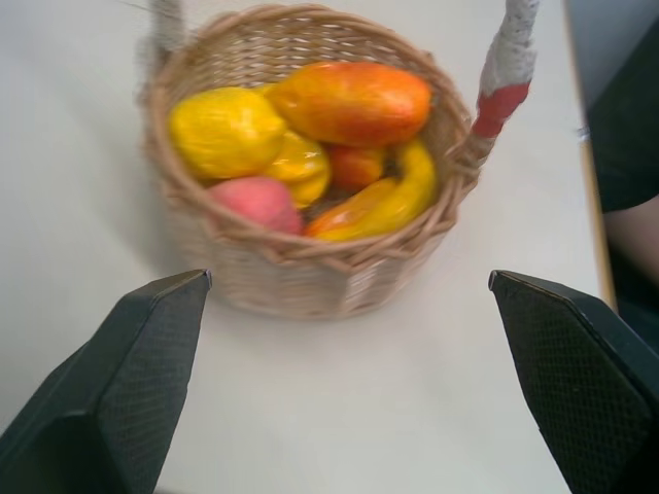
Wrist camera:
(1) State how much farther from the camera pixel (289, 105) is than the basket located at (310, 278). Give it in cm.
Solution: 4.9 cm
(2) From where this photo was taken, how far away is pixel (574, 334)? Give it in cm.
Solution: 6.9 cm
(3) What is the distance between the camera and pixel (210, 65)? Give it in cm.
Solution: 26.7 cm
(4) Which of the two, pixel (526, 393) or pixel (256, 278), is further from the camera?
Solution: Pixel (256, 278)
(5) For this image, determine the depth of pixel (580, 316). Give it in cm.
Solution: 6.9 cm
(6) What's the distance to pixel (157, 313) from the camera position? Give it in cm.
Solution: 7.0 cm
